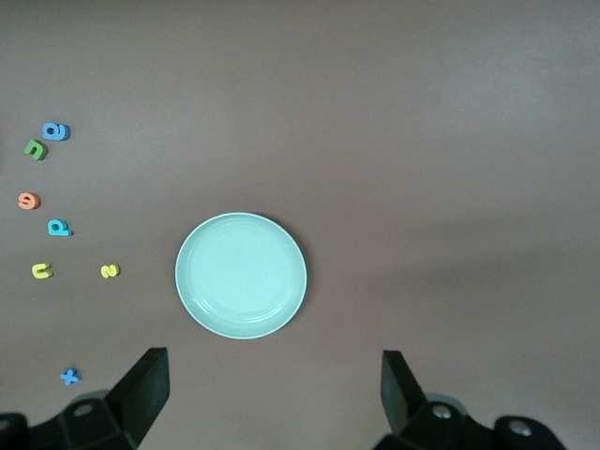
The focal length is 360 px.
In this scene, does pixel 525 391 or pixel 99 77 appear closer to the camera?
pixel 99 77

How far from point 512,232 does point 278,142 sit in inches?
15.00

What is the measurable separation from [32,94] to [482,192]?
0.684 m

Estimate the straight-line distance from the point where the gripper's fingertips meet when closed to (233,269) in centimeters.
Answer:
41.4

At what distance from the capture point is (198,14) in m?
0.508

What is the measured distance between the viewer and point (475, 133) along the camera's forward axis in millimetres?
529

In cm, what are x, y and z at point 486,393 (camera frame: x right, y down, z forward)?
(30.6, 27.8, 59.9)

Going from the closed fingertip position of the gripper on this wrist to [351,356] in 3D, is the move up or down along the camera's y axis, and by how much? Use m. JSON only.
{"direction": "down", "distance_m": 0.154}

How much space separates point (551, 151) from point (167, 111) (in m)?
0.570

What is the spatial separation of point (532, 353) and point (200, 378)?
0.549 m

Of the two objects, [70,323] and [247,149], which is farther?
[70,323]

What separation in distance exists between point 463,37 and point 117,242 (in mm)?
597

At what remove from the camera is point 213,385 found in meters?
0.608

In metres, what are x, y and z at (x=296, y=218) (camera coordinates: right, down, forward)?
(-0.009, -0.012, 0.555)

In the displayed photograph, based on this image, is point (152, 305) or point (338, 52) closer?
point (338, 52)

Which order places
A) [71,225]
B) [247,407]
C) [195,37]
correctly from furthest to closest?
[247,407] → [71,225] → [195,37]

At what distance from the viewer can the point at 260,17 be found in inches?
19.96

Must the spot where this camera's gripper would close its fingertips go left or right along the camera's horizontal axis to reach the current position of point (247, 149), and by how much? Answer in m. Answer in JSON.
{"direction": "left", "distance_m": 0.071}

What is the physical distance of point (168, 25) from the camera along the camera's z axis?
511 mm

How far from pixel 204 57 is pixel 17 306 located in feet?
1.642

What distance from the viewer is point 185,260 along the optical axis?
0.553 metres

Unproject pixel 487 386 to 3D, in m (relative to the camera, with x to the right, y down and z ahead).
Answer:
(0.307, 0.266, 0.597)

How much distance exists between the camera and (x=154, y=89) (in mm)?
526

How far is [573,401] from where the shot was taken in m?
0.599

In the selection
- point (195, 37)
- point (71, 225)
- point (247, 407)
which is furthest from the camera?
point (247, 407)

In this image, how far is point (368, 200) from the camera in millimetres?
549

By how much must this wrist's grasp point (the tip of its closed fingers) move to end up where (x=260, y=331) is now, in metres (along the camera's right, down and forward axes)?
(-0.056, 0.105, 0.407)
